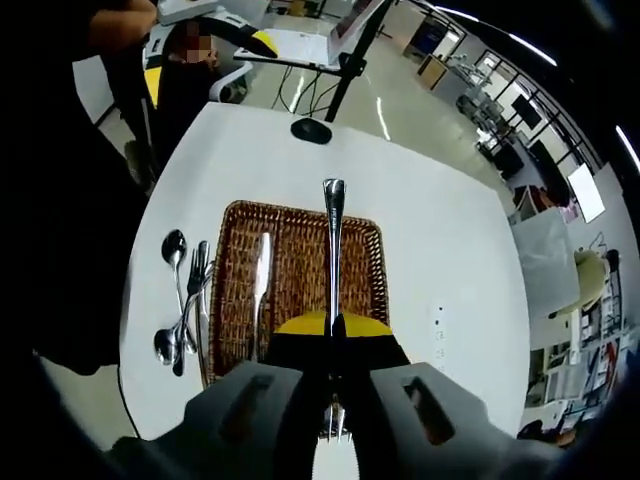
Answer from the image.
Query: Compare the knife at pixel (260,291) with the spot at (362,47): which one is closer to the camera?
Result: The knife at pixel (260,291).
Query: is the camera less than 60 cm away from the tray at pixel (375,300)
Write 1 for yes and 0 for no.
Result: 1
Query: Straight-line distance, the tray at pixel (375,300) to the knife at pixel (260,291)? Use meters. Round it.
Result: 0.18 m.
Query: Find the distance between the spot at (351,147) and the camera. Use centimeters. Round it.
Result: 51 cm.
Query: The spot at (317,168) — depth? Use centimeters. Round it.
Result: 44 cm.
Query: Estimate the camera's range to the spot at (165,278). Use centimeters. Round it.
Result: 25 cm.
